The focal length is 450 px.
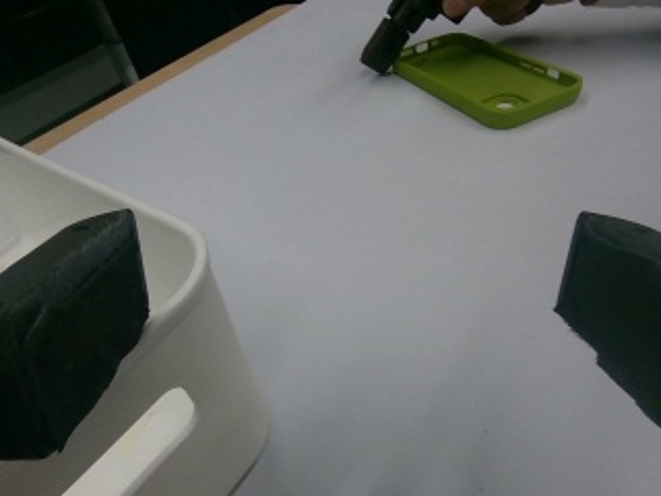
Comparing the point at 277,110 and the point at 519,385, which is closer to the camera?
the point at 519,385

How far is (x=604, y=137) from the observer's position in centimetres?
28.4

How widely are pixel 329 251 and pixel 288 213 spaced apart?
0.045 m

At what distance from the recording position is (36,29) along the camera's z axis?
1.531 meters

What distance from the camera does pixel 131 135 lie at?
0.399 meters

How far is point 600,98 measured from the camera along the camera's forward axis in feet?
1.047

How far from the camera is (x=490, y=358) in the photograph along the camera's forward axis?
7.20 inches

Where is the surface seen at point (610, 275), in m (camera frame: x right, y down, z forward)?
(0.049, 0.005, 0.079)

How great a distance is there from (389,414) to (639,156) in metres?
0.218

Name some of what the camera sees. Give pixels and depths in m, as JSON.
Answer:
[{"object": "case", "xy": [488, 79], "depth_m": 0.360}]

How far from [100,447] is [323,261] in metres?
0.162

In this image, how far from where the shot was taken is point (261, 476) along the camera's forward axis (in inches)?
6.39

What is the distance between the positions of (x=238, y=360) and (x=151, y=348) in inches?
1.57

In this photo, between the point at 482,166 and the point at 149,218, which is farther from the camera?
the point at 482,166

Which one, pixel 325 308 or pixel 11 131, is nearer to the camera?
pixel 325 308

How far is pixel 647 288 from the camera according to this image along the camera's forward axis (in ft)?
0.234

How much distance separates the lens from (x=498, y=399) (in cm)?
17.0

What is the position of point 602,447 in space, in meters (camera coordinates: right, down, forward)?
(0.092, 0.067, 0.152)
